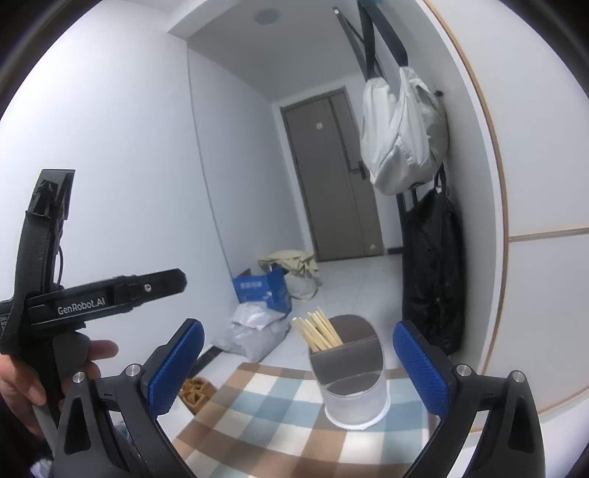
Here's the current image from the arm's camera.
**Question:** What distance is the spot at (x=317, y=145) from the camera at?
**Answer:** 243 cm

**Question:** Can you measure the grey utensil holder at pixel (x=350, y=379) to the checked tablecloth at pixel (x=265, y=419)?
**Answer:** 20 cm

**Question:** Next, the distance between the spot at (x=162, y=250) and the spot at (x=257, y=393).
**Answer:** 97 cm

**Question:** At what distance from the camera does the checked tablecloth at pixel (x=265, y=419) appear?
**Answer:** 35 cm

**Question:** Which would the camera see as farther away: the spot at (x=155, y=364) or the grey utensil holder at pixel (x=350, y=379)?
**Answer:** the grey utensil holder at pixel (x=350, y=379)

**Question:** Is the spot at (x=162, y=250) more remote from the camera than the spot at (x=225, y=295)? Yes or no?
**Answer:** no

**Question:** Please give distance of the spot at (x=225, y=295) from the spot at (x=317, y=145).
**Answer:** 196 cm

